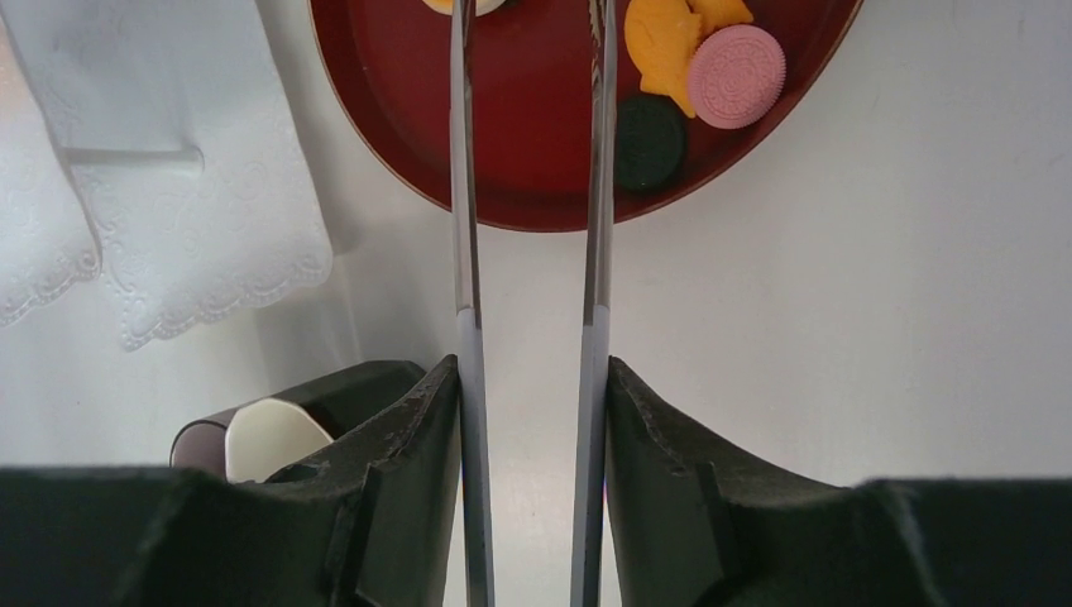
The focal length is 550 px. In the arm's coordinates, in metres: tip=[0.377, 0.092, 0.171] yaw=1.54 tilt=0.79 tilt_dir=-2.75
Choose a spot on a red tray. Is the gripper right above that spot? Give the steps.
Red tray: at (531, 139)
Going straight down, the gripper lands at: (650, 282)
Error right in the image ≈ -0.070 m
Error up in the image ≈ 0.078 m
Image right, in the arm's axes = (cos(yaw), sin(yaw)) = (cos(1.54), sin(1.54)) = (0.031, 1.000)
Image up, in the arm's axes = (-sin(yaw), cos(yaw)) = (-1.000, 0.031)
Move = error right × image right + error up × image up = -0.070 × (0.031, 1.000) + 0.078 × (-1.000, 0.031) = (-0.080, -0.068) m
Target = tip + move = (0.377, 0.092) + (-0.080, -0.068) = (0.297, 0.024) m
Length of the move = √((-0.080)² + (-0.068)²) = 0.105 m
Lined up (within 0.02 m)? 0.105 ≥ 0.02, so no
